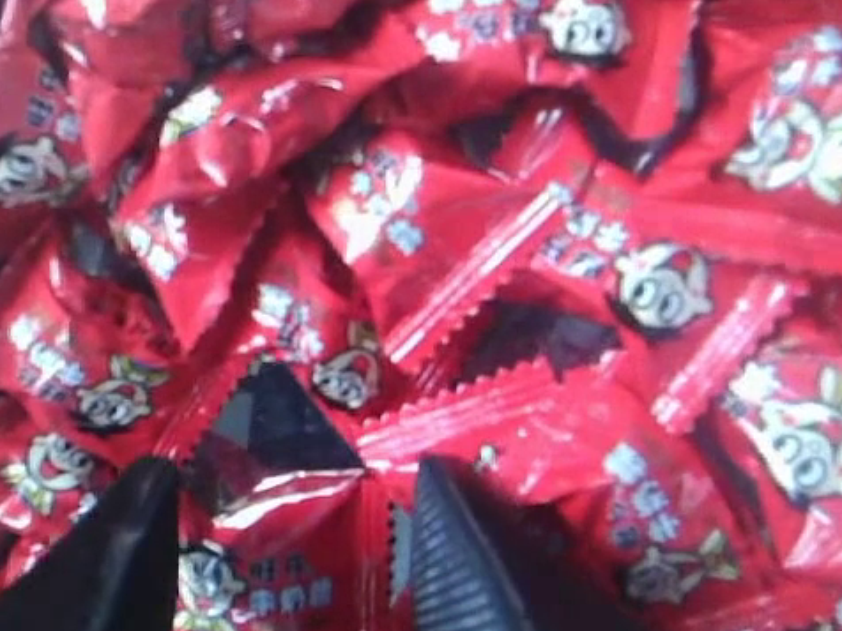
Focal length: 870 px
Is the gripper more to the left than the cartoon-face candy seen at x=793, y=145 is? Answer yes or no.
Yes
How far above or below the gripper's pointing line is the cartoon-face candy seen at x=793, y=145 in the wrist camera image?
5.2 cm up in the tool frame.
Give me the depth of the cartoon-face candy seen at x=793, y=145.
Close to 9.9 cm.
